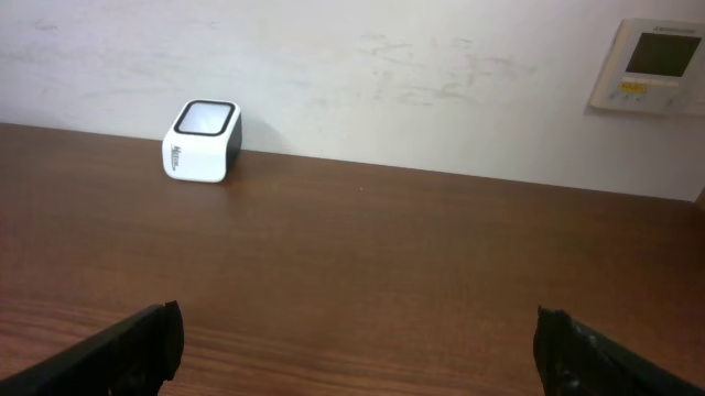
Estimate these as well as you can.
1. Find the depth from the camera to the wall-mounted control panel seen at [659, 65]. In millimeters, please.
516 millimeters.
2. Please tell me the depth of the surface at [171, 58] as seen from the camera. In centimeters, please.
58.1 centimeters.
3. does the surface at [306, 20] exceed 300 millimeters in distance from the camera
Yes.
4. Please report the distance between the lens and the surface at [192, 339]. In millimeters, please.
288 millimeters.
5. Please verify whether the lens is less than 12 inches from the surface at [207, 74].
No.
